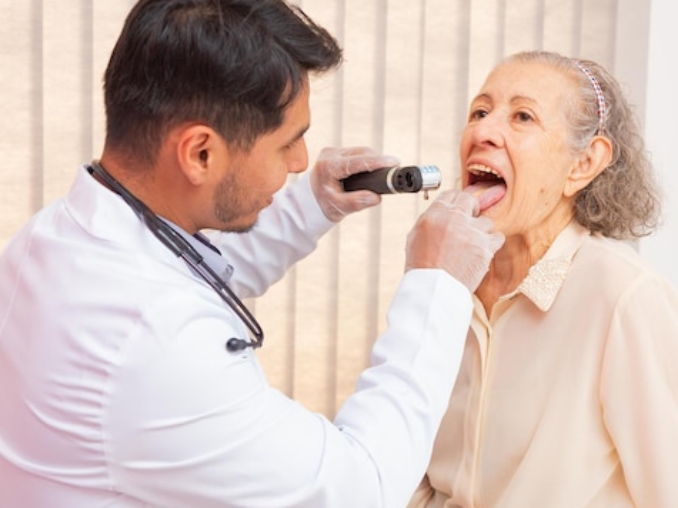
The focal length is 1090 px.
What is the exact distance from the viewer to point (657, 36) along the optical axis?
104 inches

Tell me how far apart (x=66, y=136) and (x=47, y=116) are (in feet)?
0.19

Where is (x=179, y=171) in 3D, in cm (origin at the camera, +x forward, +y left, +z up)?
(124, 18, 9)

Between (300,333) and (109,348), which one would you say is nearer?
(109,348)

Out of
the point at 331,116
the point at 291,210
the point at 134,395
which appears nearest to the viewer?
the point at 134,395

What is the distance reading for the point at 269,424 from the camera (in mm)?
1155

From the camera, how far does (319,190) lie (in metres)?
1.75

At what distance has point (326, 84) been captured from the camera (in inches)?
99.9

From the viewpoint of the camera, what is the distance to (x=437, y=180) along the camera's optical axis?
1425mm

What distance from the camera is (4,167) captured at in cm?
241

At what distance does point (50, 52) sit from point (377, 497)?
1.57 meters

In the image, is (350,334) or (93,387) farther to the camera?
(350,334)

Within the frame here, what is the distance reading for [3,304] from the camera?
126cm

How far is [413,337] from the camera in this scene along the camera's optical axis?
1.28 meters

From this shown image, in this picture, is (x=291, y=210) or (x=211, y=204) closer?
(x=211, y=204)

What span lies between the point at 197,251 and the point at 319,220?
1.53ft

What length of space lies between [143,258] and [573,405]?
719mm

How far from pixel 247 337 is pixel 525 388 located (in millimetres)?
513

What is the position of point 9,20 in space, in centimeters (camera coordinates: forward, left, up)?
(238, 72, 51)

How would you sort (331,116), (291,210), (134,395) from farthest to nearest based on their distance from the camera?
(331,116) → (291,210) → (134,395)

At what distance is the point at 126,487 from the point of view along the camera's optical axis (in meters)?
1.16

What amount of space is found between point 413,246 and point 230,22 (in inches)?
15.6

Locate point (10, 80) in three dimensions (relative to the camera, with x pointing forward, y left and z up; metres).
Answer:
(2.39, 0.72, 0.38)
